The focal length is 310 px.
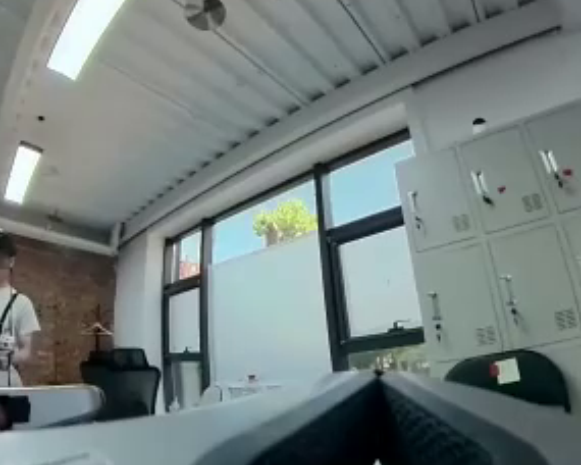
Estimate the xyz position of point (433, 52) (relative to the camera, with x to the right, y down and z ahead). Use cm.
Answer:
(89.3, -122.9, 171.1)

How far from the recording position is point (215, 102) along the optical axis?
236.5cm

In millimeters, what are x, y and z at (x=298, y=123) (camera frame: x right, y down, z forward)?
(41, -866, 2401)

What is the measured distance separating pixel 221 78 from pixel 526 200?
6.889 ft

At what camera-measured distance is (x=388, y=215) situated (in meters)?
2.06

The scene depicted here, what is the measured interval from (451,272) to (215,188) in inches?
102.00

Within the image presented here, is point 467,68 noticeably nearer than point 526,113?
No

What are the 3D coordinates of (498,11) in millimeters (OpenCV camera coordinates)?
(1247, -1466, 1398)

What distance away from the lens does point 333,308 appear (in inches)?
85.90

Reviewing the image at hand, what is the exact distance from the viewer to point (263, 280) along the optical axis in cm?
283.7

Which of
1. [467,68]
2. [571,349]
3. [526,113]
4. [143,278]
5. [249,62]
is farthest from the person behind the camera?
[143,278]

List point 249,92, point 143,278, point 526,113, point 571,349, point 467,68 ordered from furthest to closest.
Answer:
point 143,278
point 249,92
point 467,68
point 526,113
point 571,349

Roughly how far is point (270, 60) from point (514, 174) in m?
1.73

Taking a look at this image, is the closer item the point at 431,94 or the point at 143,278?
the point at 431,94

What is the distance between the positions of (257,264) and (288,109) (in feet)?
4.62

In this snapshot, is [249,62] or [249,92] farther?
[249,92]

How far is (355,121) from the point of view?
2134mm

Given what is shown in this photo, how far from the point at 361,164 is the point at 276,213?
970 millimetres

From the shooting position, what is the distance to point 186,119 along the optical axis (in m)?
2.54

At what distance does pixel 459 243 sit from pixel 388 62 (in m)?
1.55

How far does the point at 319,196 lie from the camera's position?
8.292ft

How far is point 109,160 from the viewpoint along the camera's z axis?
3010 millimetres

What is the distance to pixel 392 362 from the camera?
1.87 m
